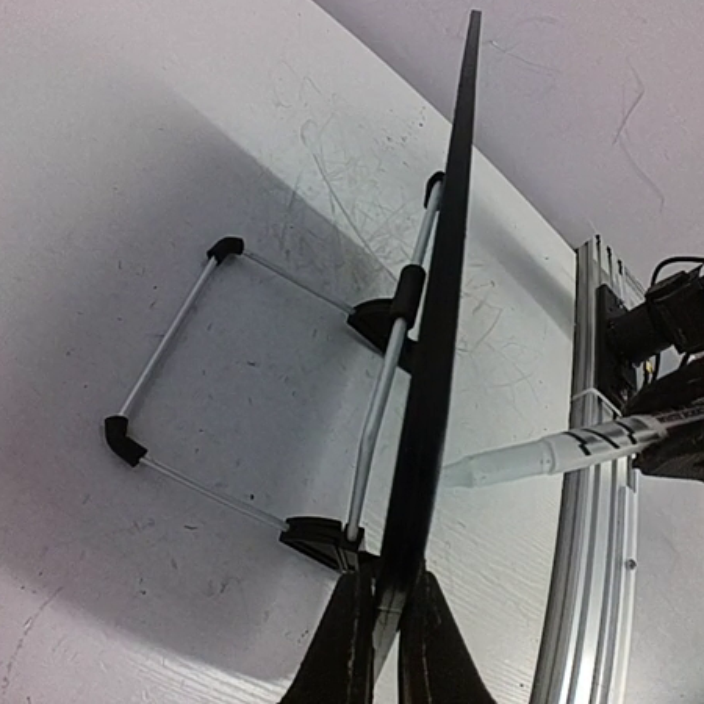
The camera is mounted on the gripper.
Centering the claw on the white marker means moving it 0.047 m to the right and 0.006 m up.
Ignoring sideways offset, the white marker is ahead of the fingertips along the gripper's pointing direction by 0.035 m.
